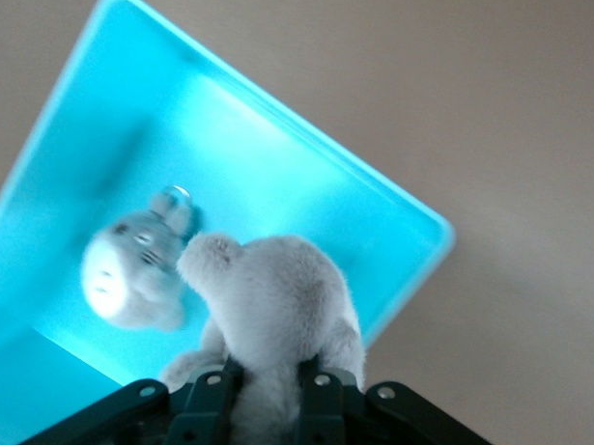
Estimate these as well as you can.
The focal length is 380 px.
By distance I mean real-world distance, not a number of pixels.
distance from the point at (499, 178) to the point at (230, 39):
0.251 m
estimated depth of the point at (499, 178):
0.312 m
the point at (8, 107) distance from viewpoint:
0.323 m
